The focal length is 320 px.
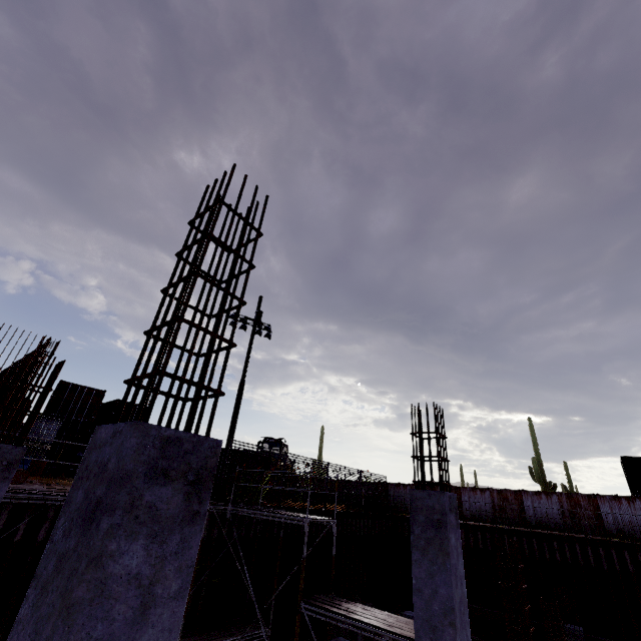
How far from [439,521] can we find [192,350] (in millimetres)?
4877

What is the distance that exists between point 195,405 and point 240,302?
0.93 metres

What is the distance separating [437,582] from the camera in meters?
4.70

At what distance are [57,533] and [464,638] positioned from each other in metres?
5.46

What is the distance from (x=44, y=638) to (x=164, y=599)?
50cm

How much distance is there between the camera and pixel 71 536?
172cm

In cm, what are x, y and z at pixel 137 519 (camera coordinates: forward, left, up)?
(172, 98, -107)

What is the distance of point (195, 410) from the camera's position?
220 centimetres

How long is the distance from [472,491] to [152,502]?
27.5 metres

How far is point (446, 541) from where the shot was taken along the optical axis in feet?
15.9

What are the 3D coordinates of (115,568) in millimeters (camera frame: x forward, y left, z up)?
(1599, 1022, -1236)

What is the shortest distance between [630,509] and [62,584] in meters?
27.4

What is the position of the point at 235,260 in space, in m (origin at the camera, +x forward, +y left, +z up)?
(2.83, 0.75, 0.53)

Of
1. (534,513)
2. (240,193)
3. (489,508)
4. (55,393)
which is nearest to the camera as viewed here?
(240,193)

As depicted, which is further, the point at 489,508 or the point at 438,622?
the point at 489,508

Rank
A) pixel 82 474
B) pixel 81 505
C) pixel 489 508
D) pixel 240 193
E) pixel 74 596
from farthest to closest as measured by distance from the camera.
pixel 489 508
pixel 240 193
pixel 82 474
pixel 81 505
pixel 74 596

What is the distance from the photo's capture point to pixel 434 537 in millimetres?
4973

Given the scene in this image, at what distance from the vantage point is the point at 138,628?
63.6 inches

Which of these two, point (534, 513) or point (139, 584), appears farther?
point (534, 513)

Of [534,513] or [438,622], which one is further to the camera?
[534,513]

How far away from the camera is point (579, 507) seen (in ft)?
65.2

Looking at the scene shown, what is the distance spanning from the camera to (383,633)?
7453 millimetres

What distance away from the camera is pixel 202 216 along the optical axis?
9.93 feet
